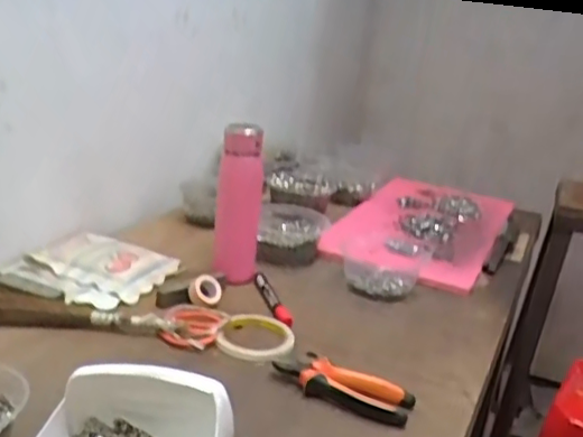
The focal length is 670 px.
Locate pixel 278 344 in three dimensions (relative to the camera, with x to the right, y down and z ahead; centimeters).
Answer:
(-1.5, 15.0, 79.3)

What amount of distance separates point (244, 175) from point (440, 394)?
38.3 centimetres

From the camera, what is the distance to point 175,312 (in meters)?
0.821

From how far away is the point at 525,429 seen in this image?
1938mm

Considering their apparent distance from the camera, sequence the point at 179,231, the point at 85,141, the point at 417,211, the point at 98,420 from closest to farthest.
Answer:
1. the point at 98,420
2. the point at 85,141
3. the point at 179,231
4. the point at 417,211

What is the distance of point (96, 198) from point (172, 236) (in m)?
0.145

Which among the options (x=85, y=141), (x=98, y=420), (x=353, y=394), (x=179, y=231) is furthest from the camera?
(x=179, y=231)

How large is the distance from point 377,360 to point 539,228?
814 millimetres

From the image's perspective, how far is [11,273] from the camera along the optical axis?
0.849 metres

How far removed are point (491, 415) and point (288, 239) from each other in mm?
1048

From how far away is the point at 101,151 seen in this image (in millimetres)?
1030

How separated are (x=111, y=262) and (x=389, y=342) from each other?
1.268ft

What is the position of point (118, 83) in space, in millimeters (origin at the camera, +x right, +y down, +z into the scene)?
(-269, -210, 1023)

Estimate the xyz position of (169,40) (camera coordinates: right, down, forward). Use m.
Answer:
(-0.191, -0.279, 1.037)

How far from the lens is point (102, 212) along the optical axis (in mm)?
1030

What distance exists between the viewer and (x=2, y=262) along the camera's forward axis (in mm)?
870

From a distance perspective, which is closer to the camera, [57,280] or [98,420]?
[98,420]

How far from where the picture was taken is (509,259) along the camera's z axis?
1.191m

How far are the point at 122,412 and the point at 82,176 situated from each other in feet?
1.652

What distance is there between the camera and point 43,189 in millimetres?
944

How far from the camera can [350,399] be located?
0.686m

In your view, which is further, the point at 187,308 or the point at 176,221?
the point at 176,221

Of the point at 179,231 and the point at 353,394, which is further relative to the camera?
the point at 179,231
